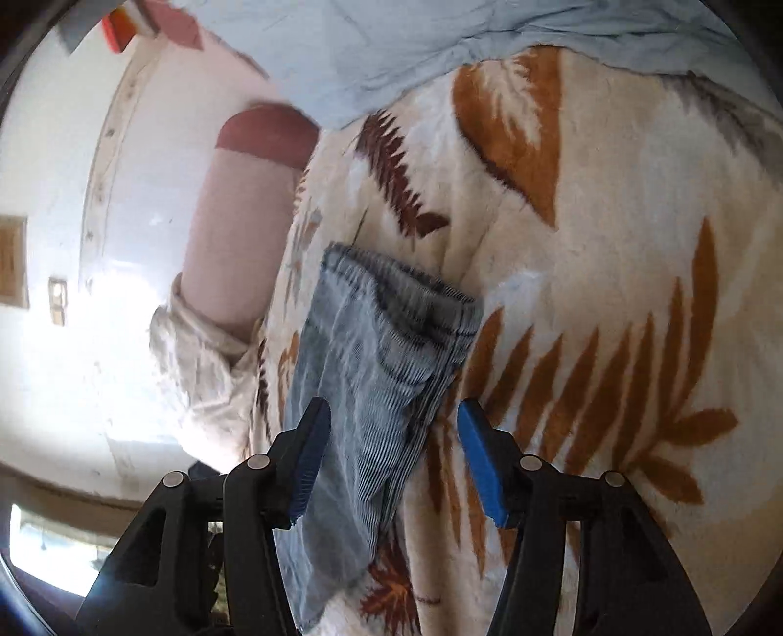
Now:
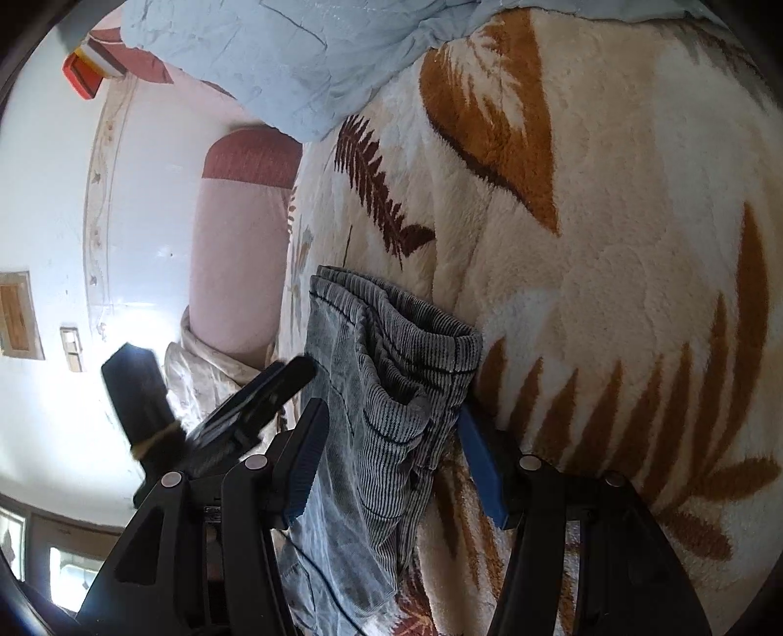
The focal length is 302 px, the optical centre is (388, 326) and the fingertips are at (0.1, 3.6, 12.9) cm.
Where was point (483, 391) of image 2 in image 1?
[480, 352]
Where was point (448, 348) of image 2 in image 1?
[454, 312]
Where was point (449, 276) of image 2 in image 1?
[460, 256]
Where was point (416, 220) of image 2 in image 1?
[433, 208]
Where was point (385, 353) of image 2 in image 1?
[396, 315]
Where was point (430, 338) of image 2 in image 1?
[440, 302]
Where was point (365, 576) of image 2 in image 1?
[340, 546]
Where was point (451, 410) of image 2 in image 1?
[451, 366]
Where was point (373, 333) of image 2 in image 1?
[384, 298]
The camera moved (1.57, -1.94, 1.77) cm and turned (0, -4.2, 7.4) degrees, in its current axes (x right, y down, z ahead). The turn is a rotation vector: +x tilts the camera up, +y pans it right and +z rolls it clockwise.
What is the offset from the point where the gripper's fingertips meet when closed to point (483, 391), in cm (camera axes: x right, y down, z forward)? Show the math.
In image 1: (480, 352)
Lens distortion: small
With the camera's turn undone = (480, 352) rotated by (0, 4.2, -7.4) degrees = (507, 339)
Disparity in y = 339 - 391 = -52 px
Pixels from centre = 339 - 326 = 13 px
Depth = (focal length * move down - pixels from centre * move ahead) / disparity = (302 * (-1.94) - 13 * 1.77) / (-52) = (-585.88 - 23.01) / (-52) = -608.89 / (-52) = 11.7 cm
Right of the camera ~ 3.9 cm
Down from the camera ~ 2.6 cm
From the fingertips = (right, down, depth) - fingertips = (3.9, 2.6, 11.7) - (0.1, 3.6, 12.9) = (3.8, -1.0, -1.2) cm
Between the fingers? maybe
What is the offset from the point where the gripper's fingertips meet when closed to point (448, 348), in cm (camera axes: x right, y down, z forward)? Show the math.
In image 1: (454, 312)
Lens distortion: small
With the camera's turn undone = (454, 312) rotated by (0, 4.2, -7.4) degrees = (475, 302)
Disparity in y = 302 - 348 = -46 px
Pixels from centre = 302 - 326 = -24 px
Depth = (focal length * move down - pixels from centre * move ahead) / disparity = (302 * (-1.94) - (-24) * 1.77) / (-46) = (-585.88 - (-42.48)) / (-46) = -543.4 / (-46) = 11.8 cm
Right of the camera = (x - centre x) * depth / focal length = (448 - 388) * 11.8 / 302 = 2.3 cm
Down from the camera = (y - centre y) * depth / focal length = (348 - 326) * 11.8 / 302 = 0.9 cm
From the fingertips = (right, down, depth) - fingertips = (2.3, 0.9, 11.8) - (0.1, 3.6, 12.9) = (2.2, -2.7, -1.1) cm
Between the fingers? no
